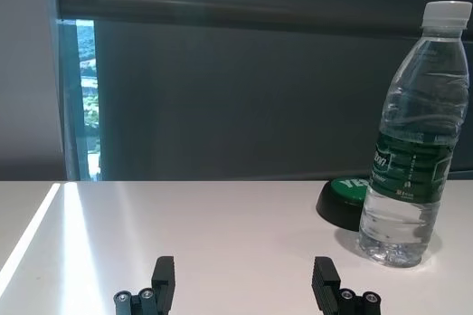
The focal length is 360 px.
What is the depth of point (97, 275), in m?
0.288
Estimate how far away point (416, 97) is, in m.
0.274
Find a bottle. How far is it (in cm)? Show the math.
Position in the image: (426, 100)
Edge pixels: (386, 264), (452, 1)
Apparent size = √((452 − 386)² + (264 − 1)²) = 271 px
True size ≈ 21.8 cm
Distance from the camera = focal length × true size ÷ apparent size = 360 × 21.8 ÷ 271 = 29.0 cm
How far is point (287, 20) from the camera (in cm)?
66.5
